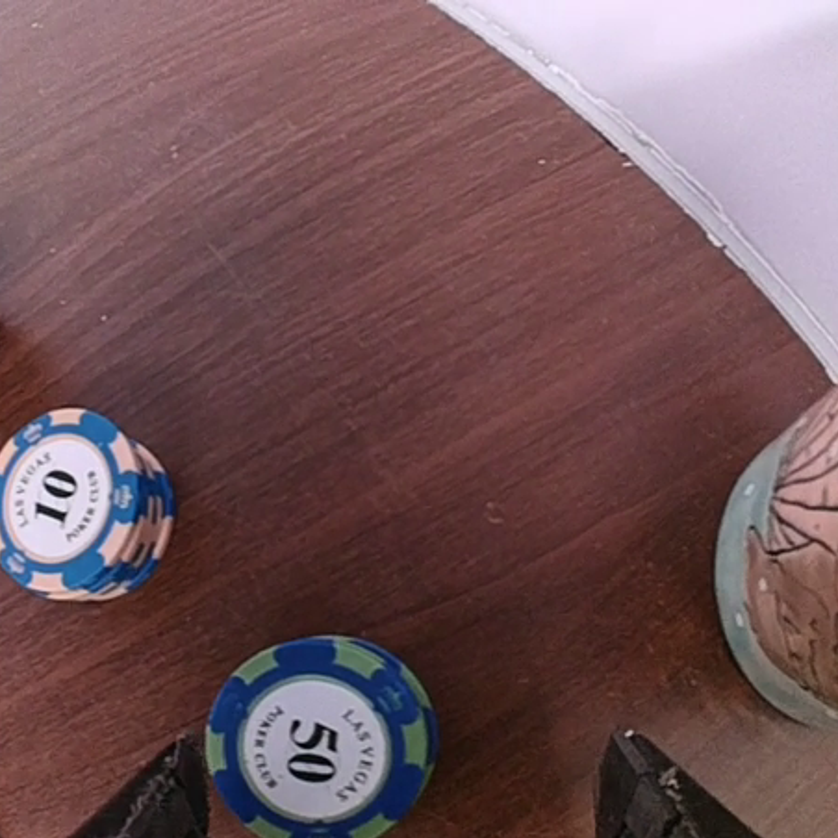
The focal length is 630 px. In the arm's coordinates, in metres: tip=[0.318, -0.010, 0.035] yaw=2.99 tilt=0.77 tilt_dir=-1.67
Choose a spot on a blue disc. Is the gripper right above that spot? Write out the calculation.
Blue disc: at (319, 733)
Where the gripper would land: (409, 769)
Error right in the picture ≈ -0.015 m
Error up in the picture ≈ 0.007 m
Picture right, in the arm's axes = (cos(yaw), sin(yaw)) = (cos(2.99), sin(2.99)) = (-0.989, 0.151)
Picture up, in the arm's axes = (-sin(yaw), cos(yaw)) = (-0.151, -0.989)
Move = error right × picture right + error up × picture up = -0.015 × (-0.989, 0.151) + 0.007 × (-0.151, -0.989) = (0.014, -0.009) m
New position = tip + move = (0.318, -0.010) + (0.014, -0.009) = (0.332, -0.019) m
Distance to move = √(0.014² + (-0.009)²) = 0.017 m
Lined up (within 0.02 m)? 0.017 < 0.02, so yes
